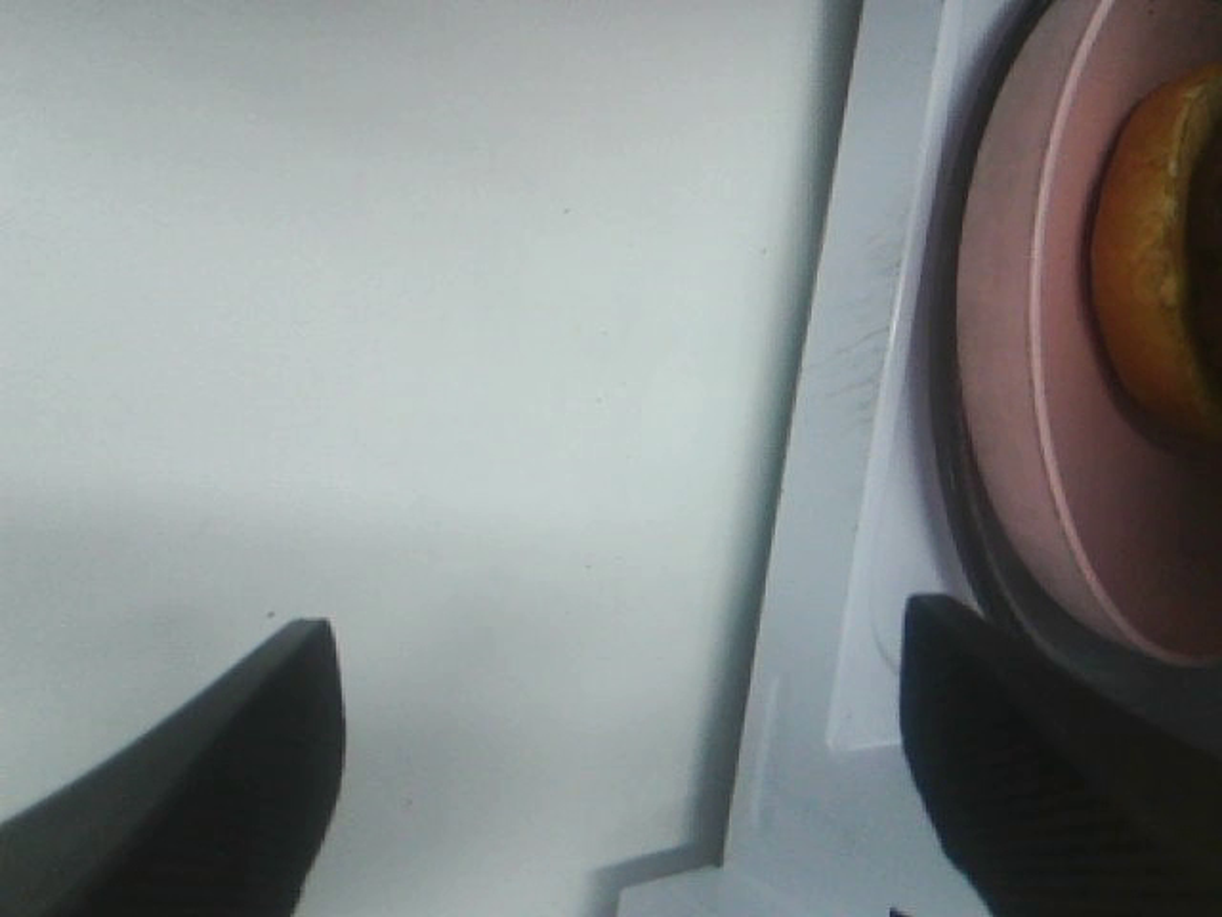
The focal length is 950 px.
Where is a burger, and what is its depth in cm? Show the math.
Position in the image: (1169, 249)
Edge pixels: (1155, 90), (1155, 419)
Size in the image = 419 − 90 = 329 px
True size ≈ 9.4 cm
Depth = focal length × true size / size in the image = 950 × 9.4 / 329 = 27.1 cm
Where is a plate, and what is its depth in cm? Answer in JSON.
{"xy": [1012, 383], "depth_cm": 22.4}
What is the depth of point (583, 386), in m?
0.244
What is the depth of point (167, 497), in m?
0.189
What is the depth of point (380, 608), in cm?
21.7
